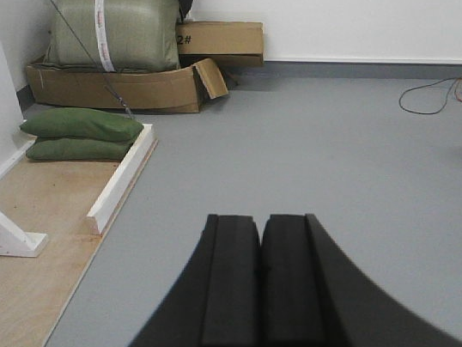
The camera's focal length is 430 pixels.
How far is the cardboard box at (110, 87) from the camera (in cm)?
224.3
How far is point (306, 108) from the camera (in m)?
2.32
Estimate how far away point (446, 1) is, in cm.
244.0
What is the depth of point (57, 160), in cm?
181.3
